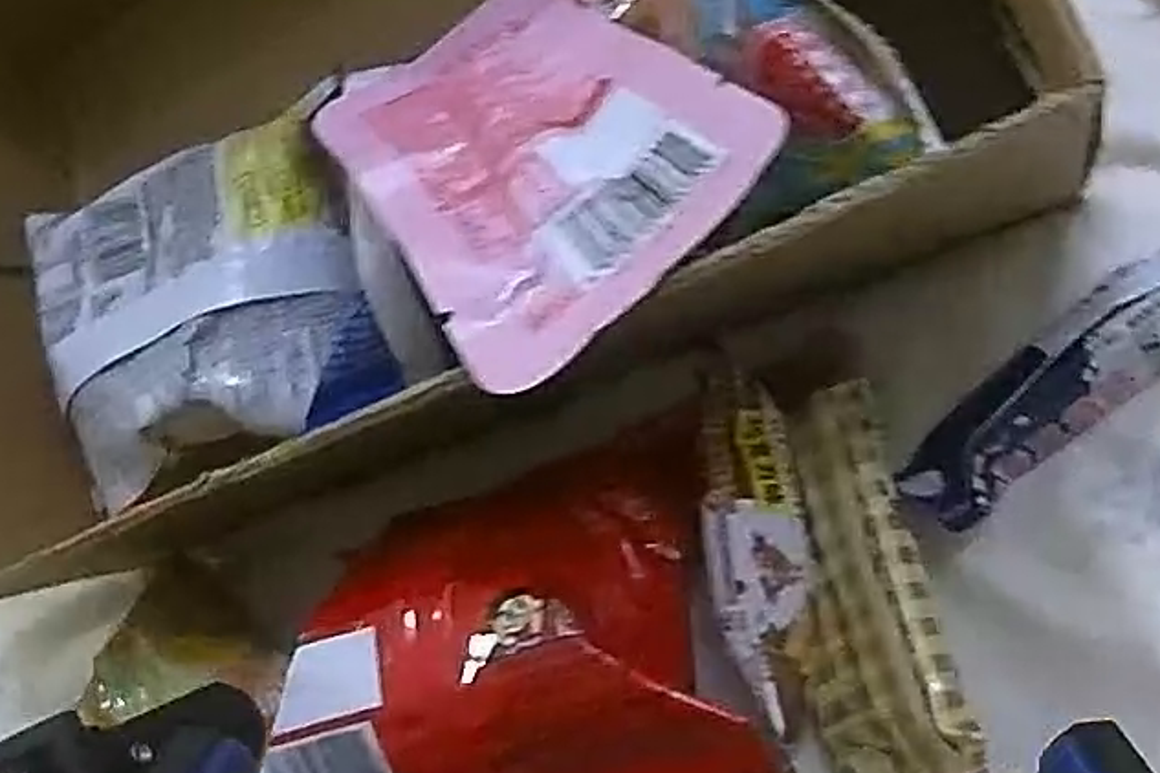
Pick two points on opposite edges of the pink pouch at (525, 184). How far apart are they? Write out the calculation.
Real size ≈ 6.0 cm
Opposite edges: (404, 261), (708, 69)
Size in the image = sqrt((708 - 404)^2 + (261 - 69)^2) = 360 px
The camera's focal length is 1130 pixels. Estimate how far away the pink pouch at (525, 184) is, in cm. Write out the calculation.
Distance = focal length * real size / size in the image = 1130 * 6.0 / 360 = 18.8 cm
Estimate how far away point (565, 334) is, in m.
0.164
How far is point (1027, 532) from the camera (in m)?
0.205
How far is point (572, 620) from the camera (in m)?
0.185
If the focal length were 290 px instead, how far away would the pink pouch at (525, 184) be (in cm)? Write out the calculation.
Distance = focal length * real size / size in the image = 290 * 6.0 / 360 = 4.8 cm
